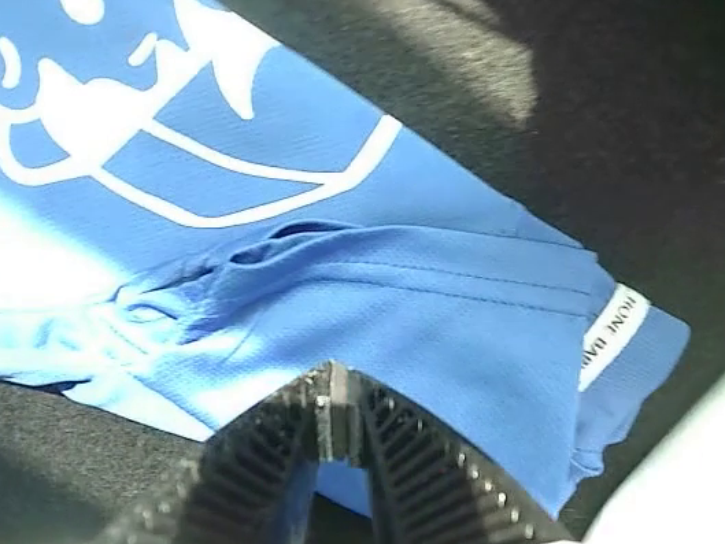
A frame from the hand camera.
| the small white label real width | 1.2 centimeters |
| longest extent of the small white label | 3.2 centimeters |
